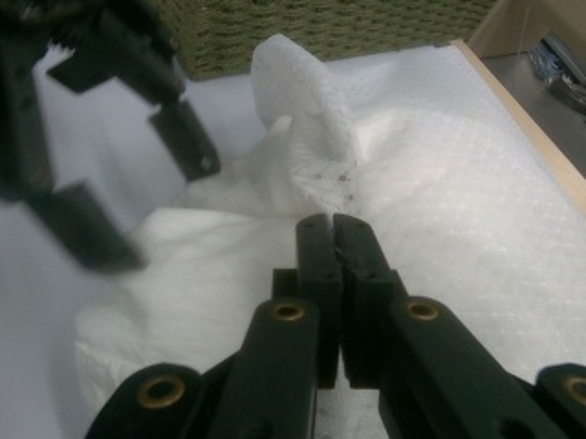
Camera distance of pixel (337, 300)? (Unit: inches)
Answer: roughly 3.1in
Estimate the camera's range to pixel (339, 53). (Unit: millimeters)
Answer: roughly 381mm
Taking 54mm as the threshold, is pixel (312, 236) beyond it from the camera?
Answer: yes
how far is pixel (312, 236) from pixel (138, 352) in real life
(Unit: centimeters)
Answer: roughly 11.2cm
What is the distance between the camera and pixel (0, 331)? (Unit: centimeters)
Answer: roughly 20.2cm
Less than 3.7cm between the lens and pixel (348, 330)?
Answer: no
